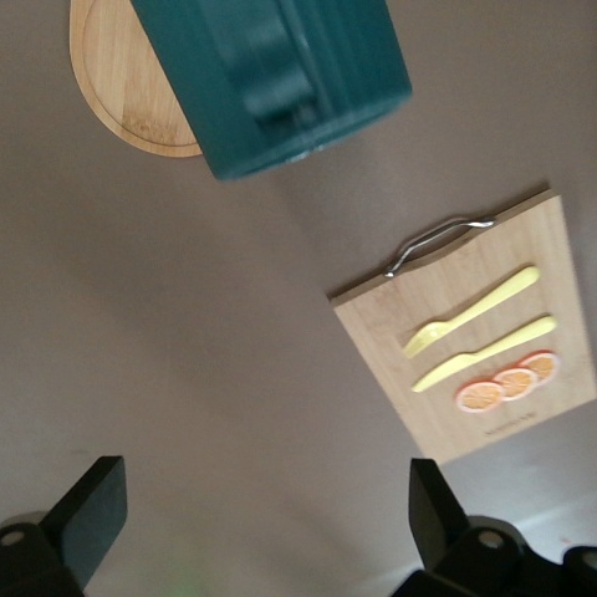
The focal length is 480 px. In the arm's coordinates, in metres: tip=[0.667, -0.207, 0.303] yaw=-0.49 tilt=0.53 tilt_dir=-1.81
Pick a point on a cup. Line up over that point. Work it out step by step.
Cup: at (281, 75)
Going straight down, the gripper lands at: (231, 180)
Offset right in the image ~ 0.015 m
Offset up in the image ~ 0.121 m
Image right, in the arm's axes = (cos(yaw), sin(yaw)) = (cos(-0.49), sin(-0.49)) = (0.882, -0.471)
Image up, in the arm's axes = (-sin(yaw), cos(yaw)) = (0.471, 0.882)
Move = offset right * image right + offset up * image up = 0.015 * (0.882, -0.471) + 0.121 * (0.471, 0.882) = (0.070, 0.100) m
Target = tip + move = (0.667, -0.207) + (0.070, 0.100) = (0.737, -0.107) m
Length of the move = sqrt(0.070**2 + 0.100**2) = 0.122 m
Lined up already (within 0.02 m)? 0.122 >= 0.02, so no
